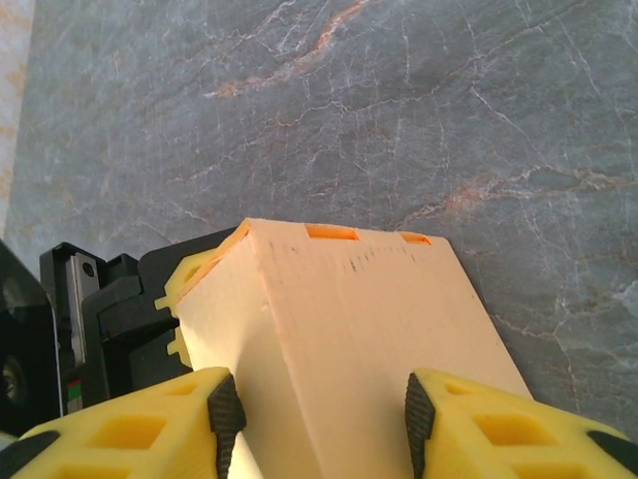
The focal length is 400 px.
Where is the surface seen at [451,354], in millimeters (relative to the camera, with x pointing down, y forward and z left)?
(34, 118, -39)

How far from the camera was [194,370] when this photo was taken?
0.354 ft

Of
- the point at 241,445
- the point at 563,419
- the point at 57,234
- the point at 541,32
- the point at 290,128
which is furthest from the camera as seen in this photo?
the point at 57,234

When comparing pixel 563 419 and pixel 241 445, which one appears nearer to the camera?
pixel 563 419

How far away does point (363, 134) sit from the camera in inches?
7.54

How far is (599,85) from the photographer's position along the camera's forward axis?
136 millimetres

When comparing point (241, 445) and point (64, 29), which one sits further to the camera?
point (64, 29)

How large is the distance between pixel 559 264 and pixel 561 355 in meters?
0.032

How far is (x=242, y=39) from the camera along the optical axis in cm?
24.6

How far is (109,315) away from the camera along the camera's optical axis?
12.2 cm

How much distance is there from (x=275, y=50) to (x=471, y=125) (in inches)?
4.94

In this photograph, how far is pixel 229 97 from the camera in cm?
25.1

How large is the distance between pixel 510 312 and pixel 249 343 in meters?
0.108

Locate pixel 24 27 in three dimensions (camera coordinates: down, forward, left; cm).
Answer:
(-26.4, 49.7, 36.7)

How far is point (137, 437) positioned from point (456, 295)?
4.24 inches

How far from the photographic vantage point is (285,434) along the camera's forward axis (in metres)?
0.078

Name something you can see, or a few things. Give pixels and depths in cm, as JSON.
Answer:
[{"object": "creased top panel", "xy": [347, 300], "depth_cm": 9.8}]

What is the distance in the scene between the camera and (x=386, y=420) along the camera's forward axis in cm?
8.6
